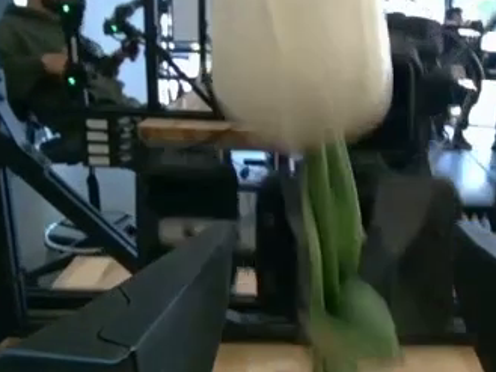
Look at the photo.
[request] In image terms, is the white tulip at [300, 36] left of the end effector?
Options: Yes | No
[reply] Yes
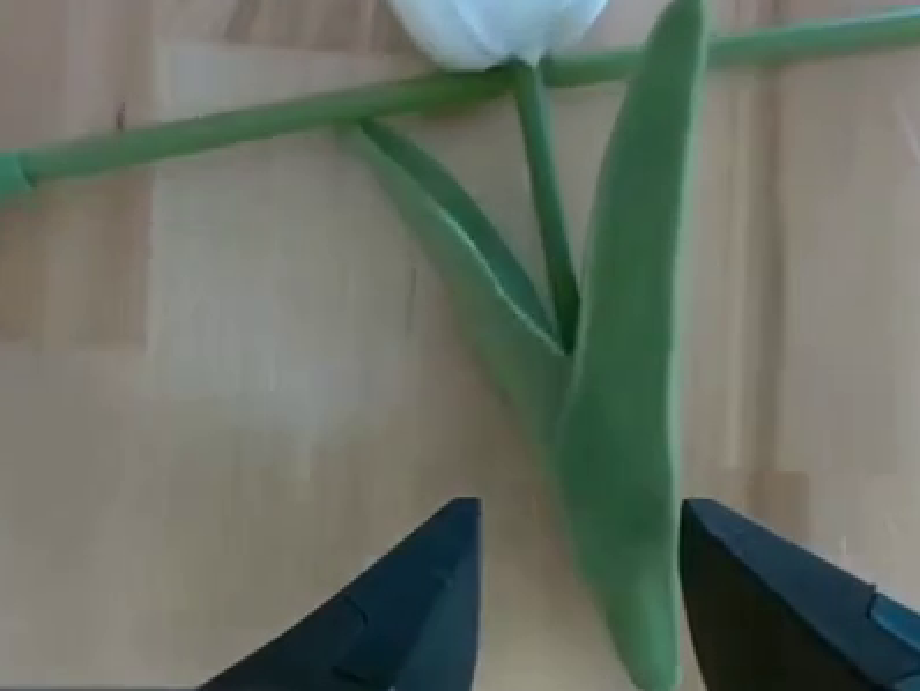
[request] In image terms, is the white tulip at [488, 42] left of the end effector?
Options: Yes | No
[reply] Yes
